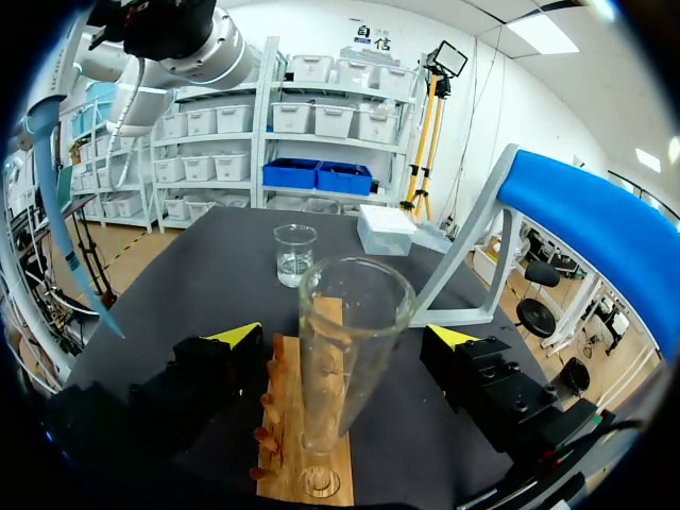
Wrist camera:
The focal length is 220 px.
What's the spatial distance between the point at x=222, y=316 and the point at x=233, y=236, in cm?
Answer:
24.1 centimeters.
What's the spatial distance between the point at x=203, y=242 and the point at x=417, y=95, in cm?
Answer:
174.5 centimeters.
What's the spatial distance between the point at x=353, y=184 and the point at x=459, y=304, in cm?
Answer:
142.0 centimeters.
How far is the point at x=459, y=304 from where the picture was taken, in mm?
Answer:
351 millimeters.
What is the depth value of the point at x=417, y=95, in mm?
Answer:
1373 millimeters.
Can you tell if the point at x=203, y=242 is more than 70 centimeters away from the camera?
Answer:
No.
